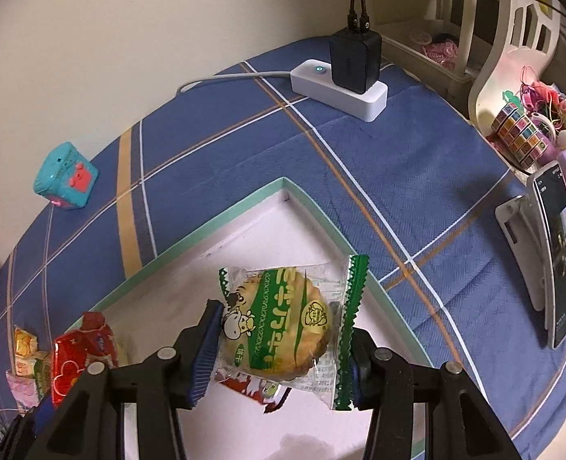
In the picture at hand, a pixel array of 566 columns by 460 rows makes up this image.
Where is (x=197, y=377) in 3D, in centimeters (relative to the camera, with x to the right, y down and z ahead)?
(-2.7, 4.7, 6.7)

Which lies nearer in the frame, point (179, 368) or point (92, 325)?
point (179, 368)

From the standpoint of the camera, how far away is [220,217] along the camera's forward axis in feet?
0.64

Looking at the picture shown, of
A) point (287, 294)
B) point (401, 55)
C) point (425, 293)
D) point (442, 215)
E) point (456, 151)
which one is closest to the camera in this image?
point (287, 294)

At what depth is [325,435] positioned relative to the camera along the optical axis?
0.444 feet

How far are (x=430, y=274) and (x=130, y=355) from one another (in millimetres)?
277

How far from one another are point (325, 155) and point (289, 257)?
0.11 m

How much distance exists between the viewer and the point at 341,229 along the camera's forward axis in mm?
202

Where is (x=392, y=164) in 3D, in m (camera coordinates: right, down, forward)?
(0.106, -0.064, 0.219)

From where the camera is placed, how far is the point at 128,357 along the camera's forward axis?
18.2cm

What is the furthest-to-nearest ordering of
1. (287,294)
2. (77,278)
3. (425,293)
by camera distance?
(77,278), (425,293), (287,294)

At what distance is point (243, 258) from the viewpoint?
0.675 ft

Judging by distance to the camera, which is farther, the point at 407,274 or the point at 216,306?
the point at 407,274

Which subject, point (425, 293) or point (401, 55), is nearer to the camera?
point (425, 293)

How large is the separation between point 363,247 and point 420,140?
0.14 metres

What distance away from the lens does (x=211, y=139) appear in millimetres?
274

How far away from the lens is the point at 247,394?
0.447ft

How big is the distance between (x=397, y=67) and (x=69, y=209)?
0.56 meters

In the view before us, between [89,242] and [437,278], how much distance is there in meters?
0.39

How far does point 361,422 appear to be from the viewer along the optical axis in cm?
13.5

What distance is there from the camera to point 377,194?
0.685 feet

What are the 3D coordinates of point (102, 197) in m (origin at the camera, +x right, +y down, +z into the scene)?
(-0.254, -0.049, 0.282)

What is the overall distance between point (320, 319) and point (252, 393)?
0.10 meters
